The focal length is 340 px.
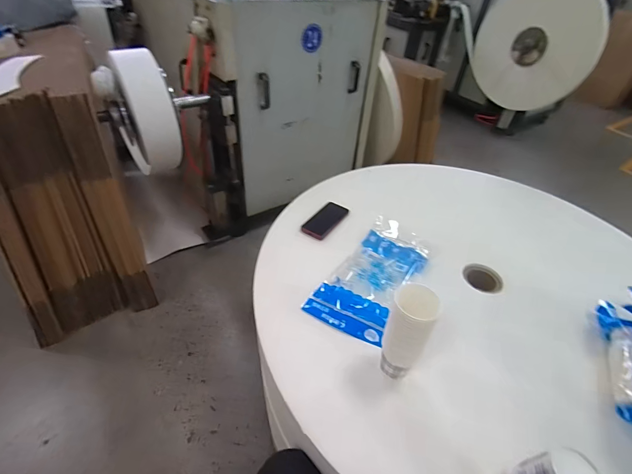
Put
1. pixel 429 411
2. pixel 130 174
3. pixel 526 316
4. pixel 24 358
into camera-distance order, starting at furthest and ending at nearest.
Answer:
pixel 130 174, pixel 24 358, pixel 526 316, pixel 429 411

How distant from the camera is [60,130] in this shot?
34.99 inches

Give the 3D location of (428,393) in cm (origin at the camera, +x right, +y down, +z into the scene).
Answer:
(21.1, 29.3, 62.9)

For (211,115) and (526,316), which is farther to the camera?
(211,115)

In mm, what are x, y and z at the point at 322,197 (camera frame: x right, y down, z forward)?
(21, -123, 1050)

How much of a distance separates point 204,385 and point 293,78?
1200 mm

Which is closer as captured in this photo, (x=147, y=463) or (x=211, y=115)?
(x=147, y=463)

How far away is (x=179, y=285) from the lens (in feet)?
4.92

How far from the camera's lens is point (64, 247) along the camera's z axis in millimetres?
1098

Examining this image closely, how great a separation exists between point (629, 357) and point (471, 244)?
38.4 centimetres

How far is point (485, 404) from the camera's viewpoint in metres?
0.59

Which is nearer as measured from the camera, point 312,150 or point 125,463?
point 125,463

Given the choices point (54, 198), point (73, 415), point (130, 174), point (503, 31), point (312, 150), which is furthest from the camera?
point (503, 31)

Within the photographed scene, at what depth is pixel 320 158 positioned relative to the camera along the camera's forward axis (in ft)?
5.59

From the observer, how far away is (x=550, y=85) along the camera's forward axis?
215.0 cm

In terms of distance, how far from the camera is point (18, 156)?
2.854 feet

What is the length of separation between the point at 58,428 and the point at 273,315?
0.91 m

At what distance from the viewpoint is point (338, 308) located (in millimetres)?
740

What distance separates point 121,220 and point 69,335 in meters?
0.56

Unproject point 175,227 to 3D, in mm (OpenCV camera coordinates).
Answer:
(-744, -51, 1775)

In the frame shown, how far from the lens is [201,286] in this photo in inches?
58.99

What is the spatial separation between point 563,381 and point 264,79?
1.24 metres

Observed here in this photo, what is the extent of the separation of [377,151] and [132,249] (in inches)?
50.84
